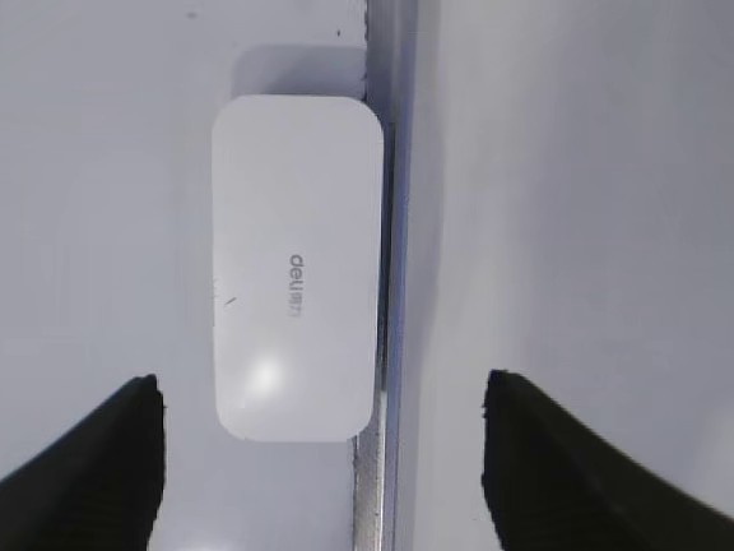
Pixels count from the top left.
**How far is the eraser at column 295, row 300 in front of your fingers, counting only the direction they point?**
Still 4.6 inches.

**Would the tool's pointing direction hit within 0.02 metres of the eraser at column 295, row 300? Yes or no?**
no

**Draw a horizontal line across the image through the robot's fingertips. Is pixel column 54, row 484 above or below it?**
In the image, pixel column 54, row 484 is below the robot's fingertips.

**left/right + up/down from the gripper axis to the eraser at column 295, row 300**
Move the gripper 0.4 inches left and 1.3 inches down.

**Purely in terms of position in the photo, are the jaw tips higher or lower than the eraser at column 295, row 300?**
The jaw tips are lower in the photo.

